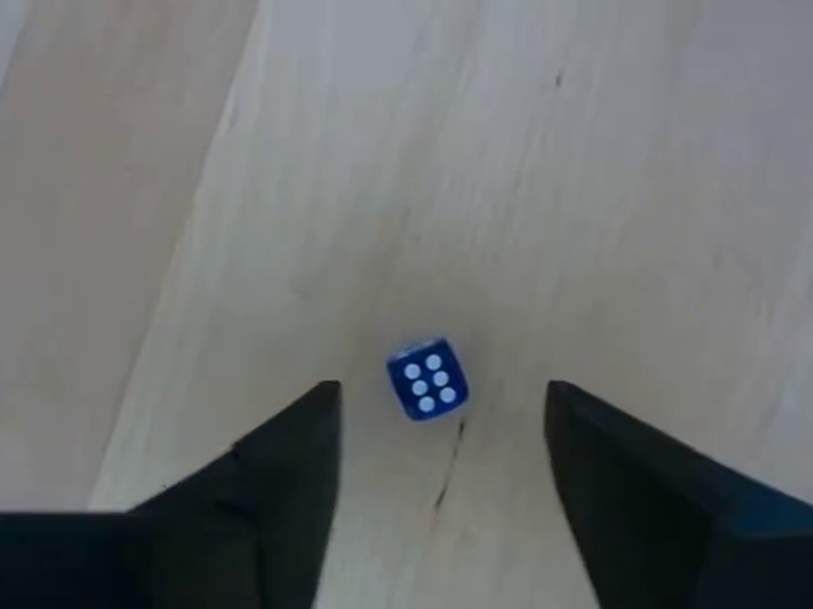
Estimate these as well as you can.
left-right and up-down from the tool axis to the small blue die ... Left 0.3 cm; up 0.3 cm
forward reach from the fingertips to the small blue die ... 1.3 cm
